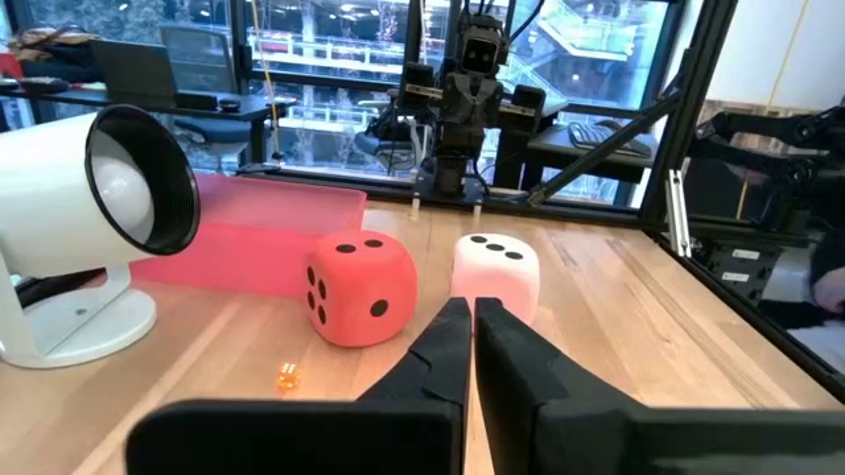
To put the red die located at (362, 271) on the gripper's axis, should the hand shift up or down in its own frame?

down

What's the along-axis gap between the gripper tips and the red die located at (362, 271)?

about 18.9 cm

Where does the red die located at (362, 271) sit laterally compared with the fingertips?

left: 5.7 cm

